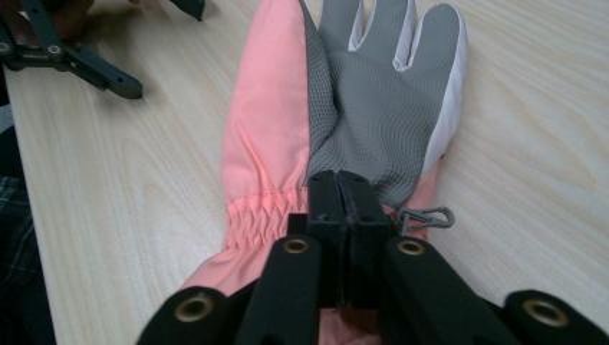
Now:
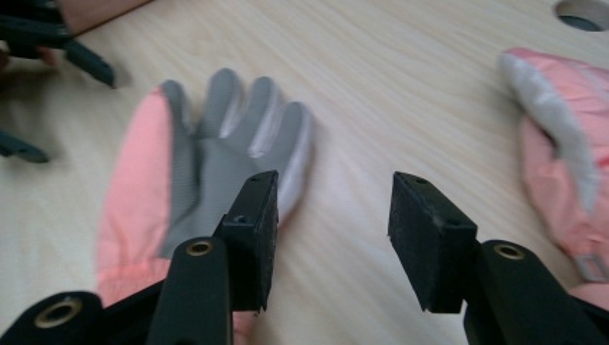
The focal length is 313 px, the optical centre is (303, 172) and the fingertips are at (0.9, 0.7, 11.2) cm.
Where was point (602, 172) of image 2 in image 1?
out of view
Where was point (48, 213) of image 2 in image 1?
[147, 150]
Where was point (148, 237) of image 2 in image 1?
[291, 161]
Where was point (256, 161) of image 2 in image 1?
[402, 75]
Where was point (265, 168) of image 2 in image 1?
[413, 85]
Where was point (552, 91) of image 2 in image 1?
out of view
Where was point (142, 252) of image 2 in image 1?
[286, 178]
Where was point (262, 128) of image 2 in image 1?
[402, 38]
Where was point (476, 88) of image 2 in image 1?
out of view
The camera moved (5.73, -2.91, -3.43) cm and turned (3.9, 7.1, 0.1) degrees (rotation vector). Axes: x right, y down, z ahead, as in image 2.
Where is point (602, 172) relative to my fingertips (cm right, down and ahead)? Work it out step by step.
In image 1: out of view, so can't triangulate
Depth by eye ≈ 14.5 cm
Right of the camera = (x - centre x) * depth / focal length = (602 - 303) * 14.5 / 313 = 13.9 cm
Down from the camera = (y - centre y) * depth / focal length = (172 - 172) * 14.5 / 313 = 0.0 cm
From the fingertips = (right, down, depth) - fingertips = (13.9, 0.0, 14.5) - (0.9, 0.7, 11.2) = (13.0, -0.7, 3.3) cm
Is that point where the fingertips would close? no
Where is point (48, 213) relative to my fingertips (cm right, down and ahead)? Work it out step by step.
In image 1: (147, 150)
Lens distortion: small
With the camera's turn undone = (147, 150) rotated by (-3.9, -7.1, -0.1) degrees = (96, 171)
Parallax in x = 96 - 48 = 48 px
Pixels from centre = 96 - 303 = -207 px
Depth = (focal length * move right - pixels from centre * move ahead) / parallax = (313 * 5.73 - (-207) * (-3.43)) / 48 = (1793.49 - 710.01) / 48 = 1083.48 / 48 = 22.6 cm
Right of the camera ≈ -18.7 cm
Down from the camera ≈ 3.0 cm
From the fingertips = (right, down, depth) - fingertips = (-18.7, 3.0, 22.6) - (0.9, 0.7, 11.2) = (-19.6, 2.3, 11.4) cm
Is that point where the fingertips would close? no
